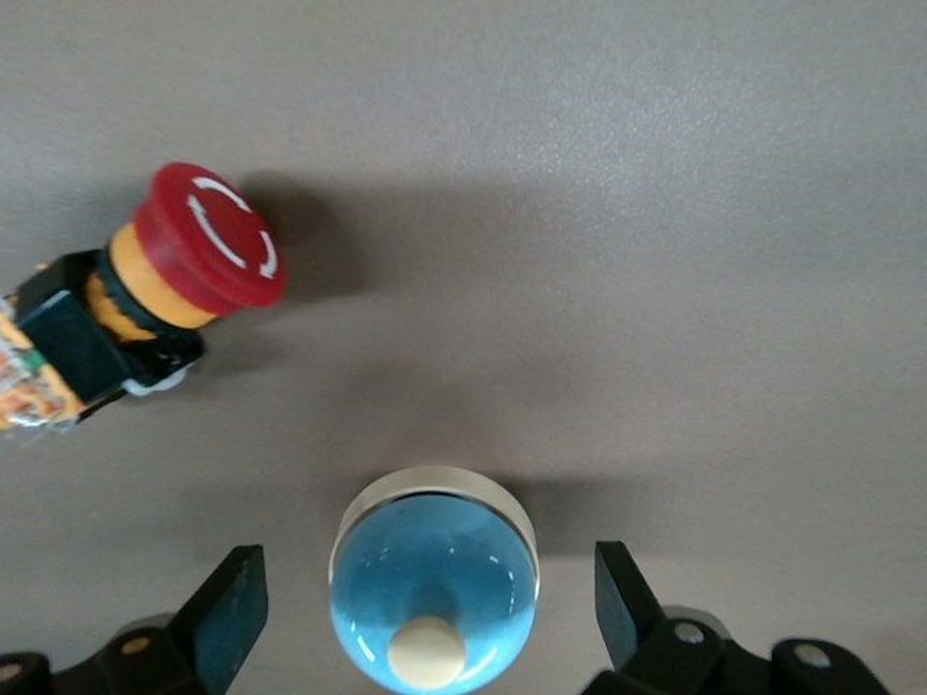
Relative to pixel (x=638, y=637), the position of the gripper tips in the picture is higher.
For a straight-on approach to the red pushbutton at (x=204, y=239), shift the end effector 47mm left and 88mm up.
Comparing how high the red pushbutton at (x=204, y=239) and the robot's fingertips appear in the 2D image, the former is higher.
